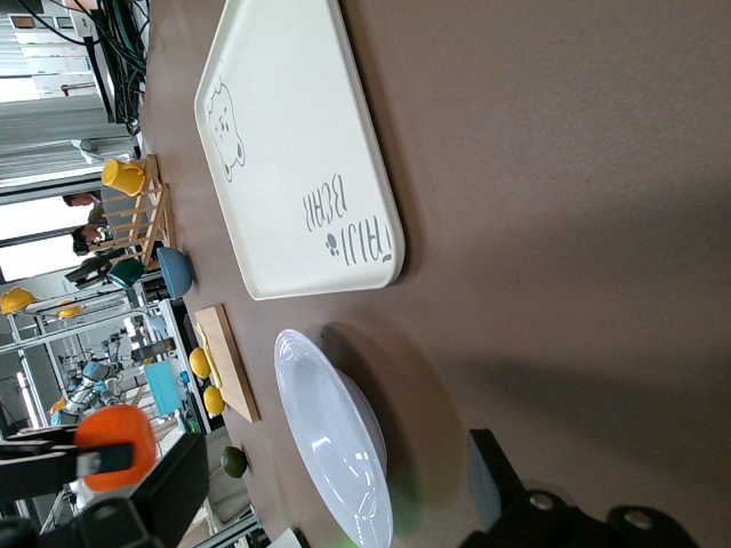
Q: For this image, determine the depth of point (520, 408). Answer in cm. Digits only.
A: 23.2
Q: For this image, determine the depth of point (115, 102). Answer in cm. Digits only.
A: 112.7
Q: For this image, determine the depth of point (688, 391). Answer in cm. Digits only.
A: 15.6
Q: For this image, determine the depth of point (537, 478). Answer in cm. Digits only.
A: 23.5
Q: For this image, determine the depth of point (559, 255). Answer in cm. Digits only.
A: 18.6
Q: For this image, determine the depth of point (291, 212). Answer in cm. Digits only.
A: 41.2
